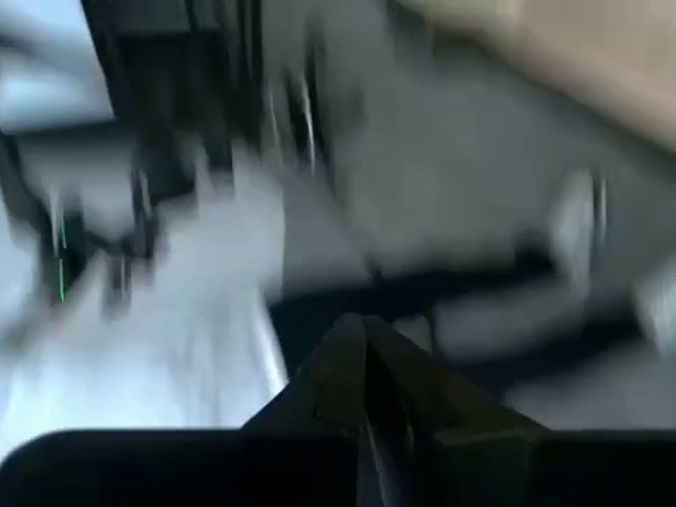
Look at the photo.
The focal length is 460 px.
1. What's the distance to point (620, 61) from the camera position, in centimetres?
I'd estimate 27.2 cm.
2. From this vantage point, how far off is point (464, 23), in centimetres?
36.4 cm or so.
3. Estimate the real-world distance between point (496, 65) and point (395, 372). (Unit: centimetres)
Straight line: 33.5 cm.
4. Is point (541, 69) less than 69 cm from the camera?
Yep
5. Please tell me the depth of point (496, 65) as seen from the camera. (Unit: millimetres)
Roughly 348 mm from the viewpoint.
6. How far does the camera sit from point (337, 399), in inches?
Estimated at 2.6 in.
